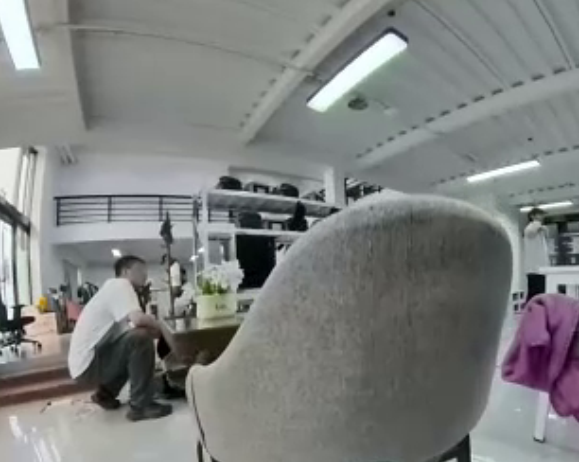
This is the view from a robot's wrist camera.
Q1. What's the camera depth reading for the point at 212,231?
A1. 3.31m

Q2. From the camera's point of view, which is nearer: the point at 201,390 or the point at 428,341?
A2. the point at 428,341

Q3. The point at 337,383 vs the point at 468,105, which is nearer the lens?
A3. the point at 337,383

Q4. The point at 156,95 or the point at 489,141: which one is nearer the camera?
A4. the point at 156,95

